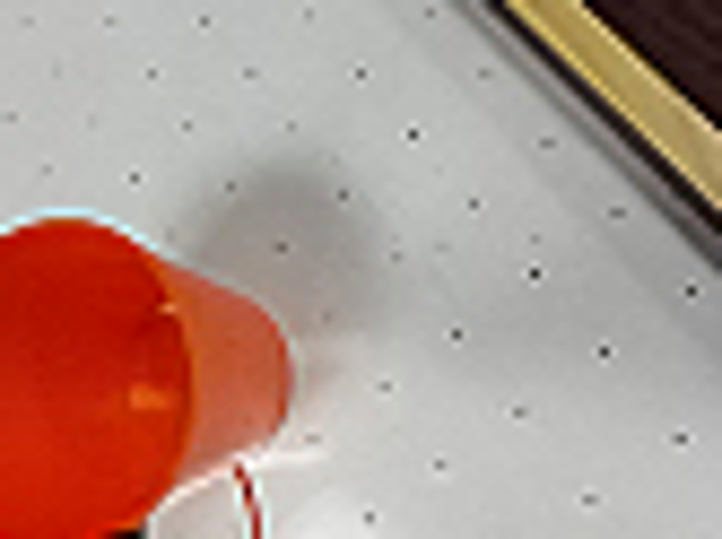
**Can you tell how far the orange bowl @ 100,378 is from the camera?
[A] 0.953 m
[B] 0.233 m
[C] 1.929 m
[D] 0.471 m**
B

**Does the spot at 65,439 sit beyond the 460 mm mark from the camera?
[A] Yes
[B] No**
B

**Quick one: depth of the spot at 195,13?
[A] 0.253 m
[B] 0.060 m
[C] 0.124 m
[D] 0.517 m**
A

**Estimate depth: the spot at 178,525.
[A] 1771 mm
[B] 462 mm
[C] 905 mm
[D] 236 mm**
D

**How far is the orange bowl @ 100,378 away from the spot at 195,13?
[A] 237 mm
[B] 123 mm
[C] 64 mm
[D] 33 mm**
B

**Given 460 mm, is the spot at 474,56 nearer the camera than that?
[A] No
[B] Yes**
B

